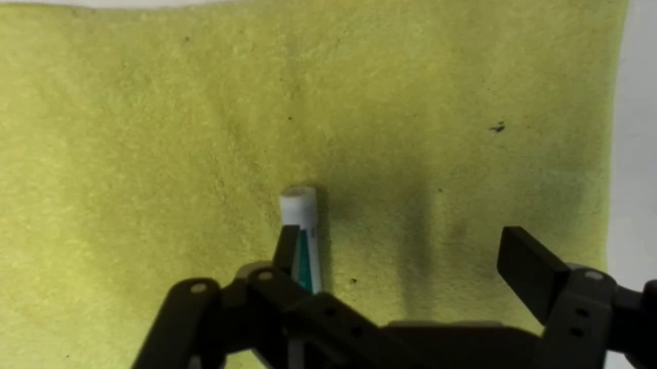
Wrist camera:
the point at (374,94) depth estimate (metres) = 0.180
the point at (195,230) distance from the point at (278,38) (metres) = 0.107
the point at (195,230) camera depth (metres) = 0.200
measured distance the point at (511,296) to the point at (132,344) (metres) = 0.222
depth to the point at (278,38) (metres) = 0.173
